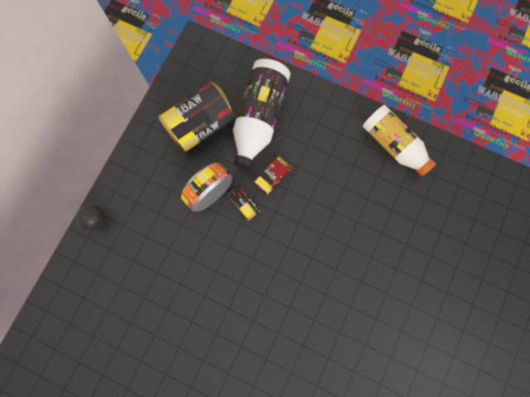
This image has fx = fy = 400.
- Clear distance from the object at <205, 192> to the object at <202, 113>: 5.4 cm
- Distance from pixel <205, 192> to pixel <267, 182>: 11.7 cm
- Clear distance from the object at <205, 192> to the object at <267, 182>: 3.9 cm
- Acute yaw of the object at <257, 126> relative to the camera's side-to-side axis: 74 degrees
